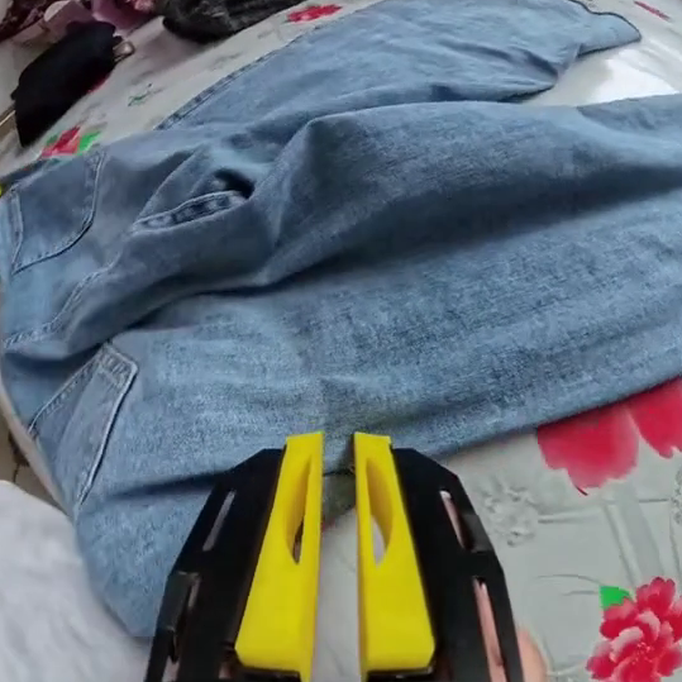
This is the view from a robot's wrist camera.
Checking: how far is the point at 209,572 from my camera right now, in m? Maybe 0.062m.
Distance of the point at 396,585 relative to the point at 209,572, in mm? It's about 41mm.
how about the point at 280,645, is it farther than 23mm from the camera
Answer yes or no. Yes.
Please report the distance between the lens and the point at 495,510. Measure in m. About 0.192m.
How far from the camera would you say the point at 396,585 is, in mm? About 60mm from the camera.
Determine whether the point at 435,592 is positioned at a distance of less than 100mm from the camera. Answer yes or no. Yes.
